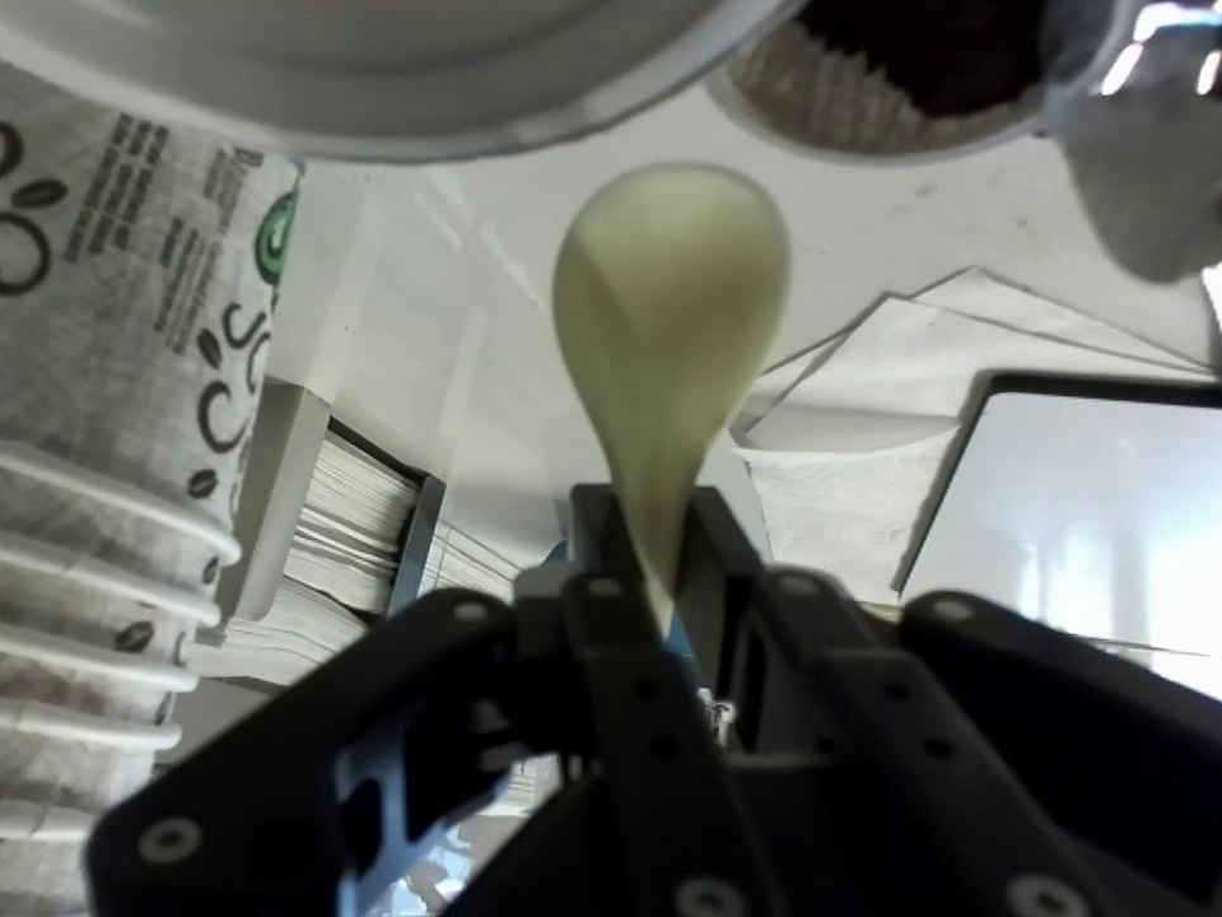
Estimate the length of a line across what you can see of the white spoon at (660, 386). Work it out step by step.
True span ≈ 3.2 cm
Opposite edges: (558, 348), (735, 414)
Span in the image = √((735 − 558)² + (414 − 348)²) = 189 px
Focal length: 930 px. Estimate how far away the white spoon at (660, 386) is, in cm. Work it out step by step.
Distance from the camera = focal length × true span / span in the image = 930 × 3.2 / 189 = 15.7 cm
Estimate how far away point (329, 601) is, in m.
0.476
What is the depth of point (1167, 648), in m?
0.486
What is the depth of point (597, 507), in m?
0.158
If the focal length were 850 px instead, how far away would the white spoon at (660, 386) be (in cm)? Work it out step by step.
Distance from the camera = focal length × true span / span in the image = 850 × 3.2 / 189 = 14.4 cm
